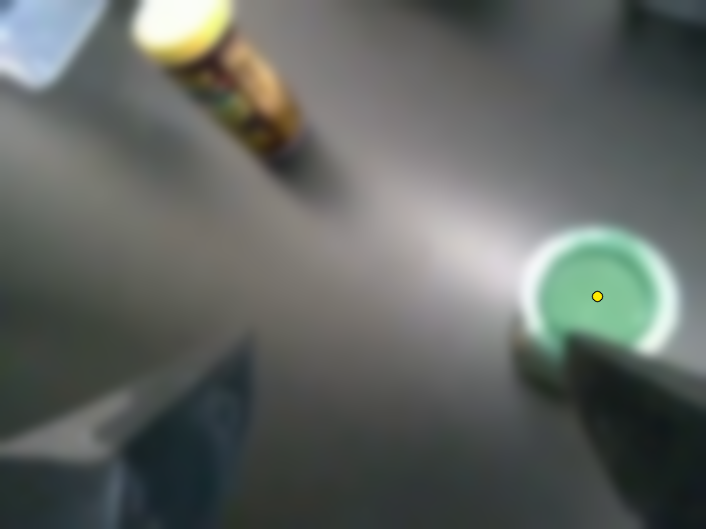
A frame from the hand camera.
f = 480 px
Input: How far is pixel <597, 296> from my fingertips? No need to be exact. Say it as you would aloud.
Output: Sixty-seven millimetres
